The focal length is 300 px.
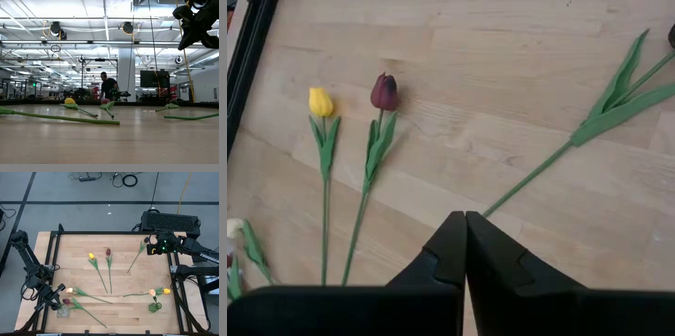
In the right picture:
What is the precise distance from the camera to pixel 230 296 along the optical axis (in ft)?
1.71

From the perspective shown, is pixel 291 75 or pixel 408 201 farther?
pixel 291 75

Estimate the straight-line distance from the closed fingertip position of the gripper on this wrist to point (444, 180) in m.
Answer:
0.24

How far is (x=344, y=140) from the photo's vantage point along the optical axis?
43.9 centimetres

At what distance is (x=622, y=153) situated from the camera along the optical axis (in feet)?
0.89

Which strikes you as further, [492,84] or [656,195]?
[492,84]

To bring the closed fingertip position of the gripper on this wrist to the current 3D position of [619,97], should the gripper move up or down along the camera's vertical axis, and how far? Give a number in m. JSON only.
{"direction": "up", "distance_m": 0.081}

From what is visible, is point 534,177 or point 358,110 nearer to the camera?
point 534,177

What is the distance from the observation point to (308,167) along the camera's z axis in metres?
0.47

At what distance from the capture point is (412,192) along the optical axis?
36.9 cm

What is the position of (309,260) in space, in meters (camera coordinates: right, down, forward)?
(-0.211, 0.138, 0.438)

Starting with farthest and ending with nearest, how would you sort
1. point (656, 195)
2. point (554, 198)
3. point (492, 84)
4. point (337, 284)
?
point (337, 284) → point (492, 84) → point (554, 198) → point (656, 195)

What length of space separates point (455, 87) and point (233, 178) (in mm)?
503

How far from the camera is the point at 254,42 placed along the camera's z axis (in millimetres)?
585

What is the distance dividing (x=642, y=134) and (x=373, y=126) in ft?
1.01

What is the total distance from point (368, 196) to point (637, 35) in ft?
1.13

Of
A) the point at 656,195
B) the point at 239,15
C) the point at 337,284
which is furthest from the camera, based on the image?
the point at 239,15

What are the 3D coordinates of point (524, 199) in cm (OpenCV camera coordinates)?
(7.3, 3.1, 30.5)

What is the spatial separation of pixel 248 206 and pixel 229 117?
19.4 cm

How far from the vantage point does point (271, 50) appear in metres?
0.58

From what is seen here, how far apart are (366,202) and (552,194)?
239 mm

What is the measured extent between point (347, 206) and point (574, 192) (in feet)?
0.96

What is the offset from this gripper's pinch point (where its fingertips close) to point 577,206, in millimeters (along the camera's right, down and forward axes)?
(110, 17, 172)

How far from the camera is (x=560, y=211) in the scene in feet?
0.94

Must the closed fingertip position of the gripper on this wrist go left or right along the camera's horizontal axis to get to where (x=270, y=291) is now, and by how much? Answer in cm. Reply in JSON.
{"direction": "left", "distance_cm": 2.7}

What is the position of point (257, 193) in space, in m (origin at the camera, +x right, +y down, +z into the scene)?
(-0.353, 0.047, 0.530)

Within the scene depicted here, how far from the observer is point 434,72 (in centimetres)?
37.9
